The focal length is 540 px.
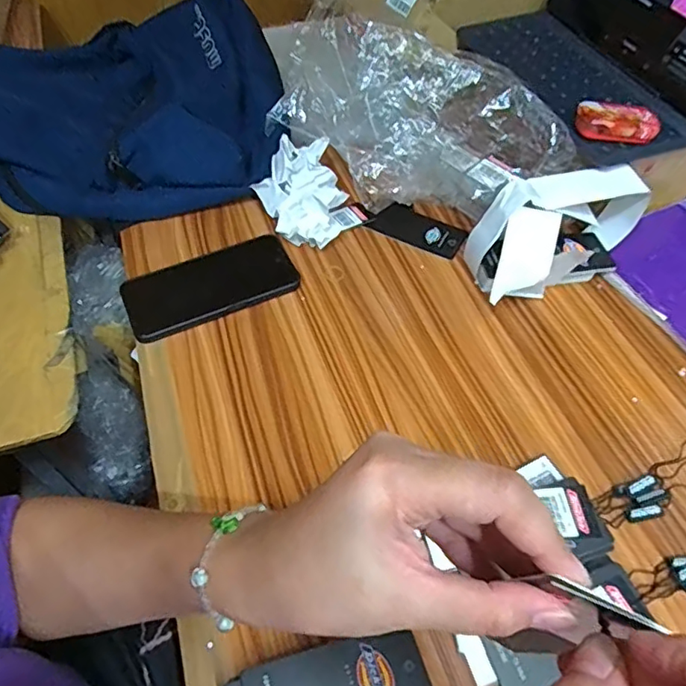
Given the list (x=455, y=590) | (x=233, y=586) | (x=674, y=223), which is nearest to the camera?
(x=455, y=590)

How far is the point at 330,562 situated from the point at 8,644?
7.99 inches

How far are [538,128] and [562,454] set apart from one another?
0.934ft

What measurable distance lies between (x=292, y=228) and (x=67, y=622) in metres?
0.40

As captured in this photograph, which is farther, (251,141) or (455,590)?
(251,141)

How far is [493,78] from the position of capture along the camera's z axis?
1.595ft

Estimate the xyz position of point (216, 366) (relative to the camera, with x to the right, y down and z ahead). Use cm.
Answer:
(-11.7, 2.1, 49.0)

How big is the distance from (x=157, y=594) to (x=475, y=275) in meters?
0.42

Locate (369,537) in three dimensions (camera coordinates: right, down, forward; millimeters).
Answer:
(8, 67, 192)

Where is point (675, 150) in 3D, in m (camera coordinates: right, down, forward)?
(0.305, -0.180, 0.537)

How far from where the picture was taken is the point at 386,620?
199mm

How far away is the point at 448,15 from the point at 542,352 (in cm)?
40.4

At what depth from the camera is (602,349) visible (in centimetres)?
52.9

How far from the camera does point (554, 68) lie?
599 mm

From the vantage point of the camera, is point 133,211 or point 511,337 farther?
point 133,211

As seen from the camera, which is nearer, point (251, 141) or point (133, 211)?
point (133, 211)

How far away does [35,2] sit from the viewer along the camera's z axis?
0.97 m

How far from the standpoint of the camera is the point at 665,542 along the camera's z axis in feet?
1.40

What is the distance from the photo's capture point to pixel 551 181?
1.678 feet

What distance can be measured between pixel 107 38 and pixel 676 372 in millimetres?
805

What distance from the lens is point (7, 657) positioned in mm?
262

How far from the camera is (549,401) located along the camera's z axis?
0.49 meters

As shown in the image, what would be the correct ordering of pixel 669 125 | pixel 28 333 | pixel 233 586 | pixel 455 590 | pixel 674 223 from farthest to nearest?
pixel 674 223 → pixel 669 125 → pixel 28 333 → pixel 233 586 → pixel 455 590
